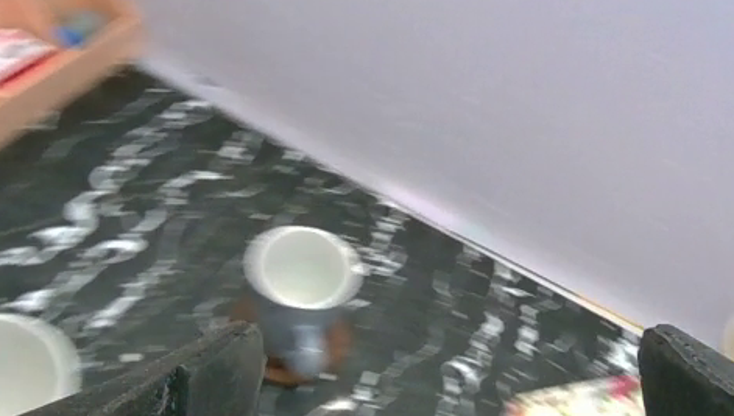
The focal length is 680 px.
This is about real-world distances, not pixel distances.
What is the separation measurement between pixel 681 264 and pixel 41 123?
57.0 cm

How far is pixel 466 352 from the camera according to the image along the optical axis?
0.557m

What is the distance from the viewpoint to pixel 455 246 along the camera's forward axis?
636 millimetres

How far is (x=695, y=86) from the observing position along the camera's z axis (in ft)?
1.585

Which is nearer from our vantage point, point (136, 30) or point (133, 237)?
point (133, 237)

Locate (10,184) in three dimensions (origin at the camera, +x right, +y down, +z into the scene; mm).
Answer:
(-272, -16, 578)

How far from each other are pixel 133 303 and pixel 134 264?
0.121 feet

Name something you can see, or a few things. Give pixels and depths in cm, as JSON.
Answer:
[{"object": "small blue cup", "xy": [301, 279], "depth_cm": 46.2}]

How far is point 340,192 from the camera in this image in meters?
0.652

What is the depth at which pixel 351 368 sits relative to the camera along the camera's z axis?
52.5cm

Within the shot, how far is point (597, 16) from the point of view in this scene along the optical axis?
490 mm

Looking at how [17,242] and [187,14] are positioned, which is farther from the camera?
[187,14]

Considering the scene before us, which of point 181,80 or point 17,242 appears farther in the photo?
point 181,80

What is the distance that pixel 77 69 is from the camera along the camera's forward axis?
65.2 cm

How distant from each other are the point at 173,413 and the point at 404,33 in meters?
0.500

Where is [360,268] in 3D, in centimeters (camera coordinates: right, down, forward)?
(-0.3, 5.3, 59.4)

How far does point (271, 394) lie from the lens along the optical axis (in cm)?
49.8

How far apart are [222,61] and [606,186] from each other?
1.250 ft
